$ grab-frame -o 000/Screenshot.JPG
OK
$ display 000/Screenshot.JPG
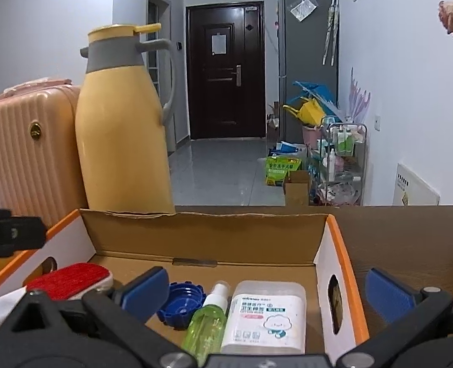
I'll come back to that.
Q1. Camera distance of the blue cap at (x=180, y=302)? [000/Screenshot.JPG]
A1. Depth: 28.4 centimeters.

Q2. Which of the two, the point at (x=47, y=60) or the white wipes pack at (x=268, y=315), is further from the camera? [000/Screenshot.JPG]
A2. Farther: the point at (x=47, y=60)

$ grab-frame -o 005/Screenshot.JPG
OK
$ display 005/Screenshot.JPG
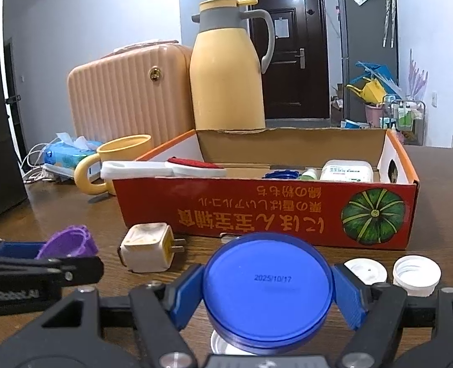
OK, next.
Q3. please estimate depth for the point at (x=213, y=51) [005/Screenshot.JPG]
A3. Looks like 53.9 centimeters.

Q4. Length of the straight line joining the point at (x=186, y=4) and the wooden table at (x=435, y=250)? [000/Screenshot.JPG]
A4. Around 487.6 centimeters, point to point.

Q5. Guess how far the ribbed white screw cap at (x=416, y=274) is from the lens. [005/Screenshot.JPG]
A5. Approximately 20.5 centimeters.

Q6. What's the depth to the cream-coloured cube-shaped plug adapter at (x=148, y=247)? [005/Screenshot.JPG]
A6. Approximately 27.7 centimeters.

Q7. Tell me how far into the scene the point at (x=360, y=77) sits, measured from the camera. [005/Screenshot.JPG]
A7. The depth is 252.1 centimeters.

